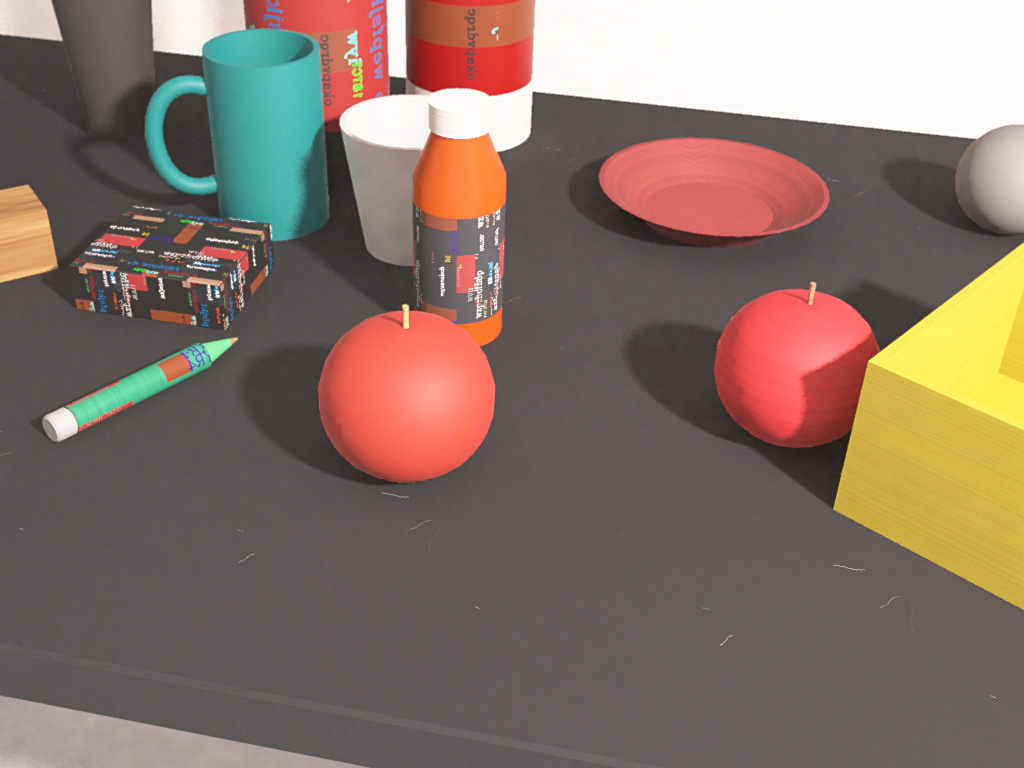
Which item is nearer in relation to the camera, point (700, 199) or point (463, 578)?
point (463, 578)

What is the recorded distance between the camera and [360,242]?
0.722 meters

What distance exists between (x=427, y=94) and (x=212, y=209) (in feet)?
0.555

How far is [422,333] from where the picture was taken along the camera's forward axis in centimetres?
50.9

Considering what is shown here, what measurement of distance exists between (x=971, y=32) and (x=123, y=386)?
2.537ft

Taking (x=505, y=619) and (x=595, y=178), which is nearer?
(x=505, y=619)

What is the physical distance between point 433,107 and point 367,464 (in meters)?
0.175

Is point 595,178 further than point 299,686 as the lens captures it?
Yes

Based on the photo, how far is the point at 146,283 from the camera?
63.0cm

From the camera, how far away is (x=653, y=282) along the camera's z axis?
0.694 metres

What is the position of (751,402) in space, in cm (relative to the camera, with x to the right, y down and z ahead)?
(10.6, 0.8, 53.9)

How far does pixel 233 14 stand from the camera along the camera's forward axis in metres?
1.136

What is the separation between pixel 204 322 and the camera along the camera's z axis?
636mm

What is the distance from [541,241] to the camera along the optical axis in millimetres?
731

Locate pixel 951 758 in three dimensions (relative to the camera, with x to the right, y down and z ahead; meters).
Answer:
(0.153, 0.130, 0.423)

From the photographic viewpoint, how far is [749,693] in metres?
0.444

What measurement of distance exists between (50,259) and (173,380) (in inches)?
5.84

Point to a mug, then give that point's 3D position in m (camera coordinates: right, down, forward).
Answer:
[256, 129], at (-0.143, -0.142, 0.681)

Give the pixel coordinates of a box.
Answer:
(173,267)
